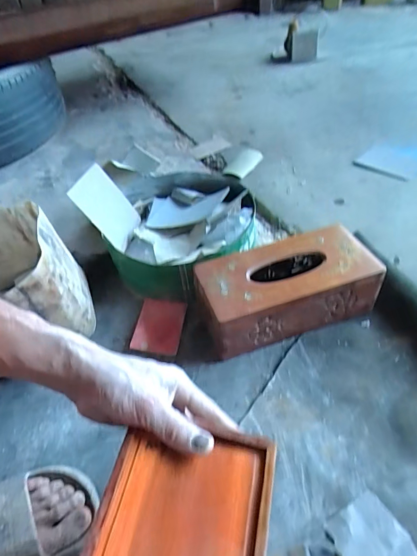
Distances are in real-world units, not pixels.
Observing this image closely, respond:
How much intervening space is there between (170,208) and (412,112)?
80.4cm

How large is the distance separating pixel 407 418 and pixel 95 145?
3.180 ft

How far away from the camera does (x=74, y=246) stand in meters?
0.78

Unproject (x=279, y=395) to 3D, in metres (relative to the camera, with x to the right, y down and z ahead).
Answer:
(0.098, 0.162, 0.507)

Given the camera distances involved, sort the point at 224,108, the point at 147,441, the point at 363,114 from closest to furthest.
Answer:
the point at 147,441, the point at 363,114, the point at 224,108

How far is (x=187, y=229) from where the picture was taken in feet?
2.17

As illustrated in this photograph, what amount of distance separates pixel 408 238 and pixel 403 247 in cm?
2.8

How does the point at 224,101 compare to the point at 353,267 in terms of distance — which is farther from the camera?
the point at 224,101

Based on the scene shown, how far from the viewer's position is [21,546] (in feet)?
1.21

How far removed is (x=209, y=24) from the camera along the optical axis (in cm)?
169.5

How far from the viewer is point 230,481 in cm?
28.9

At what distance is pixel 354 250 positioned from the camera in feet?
1.85

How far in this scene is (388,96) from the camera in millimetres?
1110

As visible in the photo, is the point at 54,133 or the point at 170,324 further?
the point at 54,133

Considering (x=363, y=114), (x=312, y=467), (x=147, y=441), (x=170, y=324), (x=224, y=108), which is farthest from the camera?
(x=224, y=108)

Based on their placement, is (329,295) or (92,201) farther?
(92,201)

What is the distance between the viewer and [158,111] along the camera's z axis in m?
1.18

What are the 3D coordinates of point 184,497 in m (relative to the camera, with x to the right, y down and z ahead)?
(-0.019, 0.168, 0.281)

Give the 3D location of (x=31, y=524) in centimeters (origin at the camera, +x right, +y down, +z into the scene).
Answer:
(-18.6, 25.9, 38.7)

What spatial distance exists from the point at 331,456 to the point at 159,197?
55.7cm

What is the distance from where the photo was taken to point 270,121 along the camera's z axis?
1038mm

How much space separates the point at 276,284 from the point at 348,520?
0.946 feet

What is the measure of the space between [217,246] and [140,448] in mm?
358
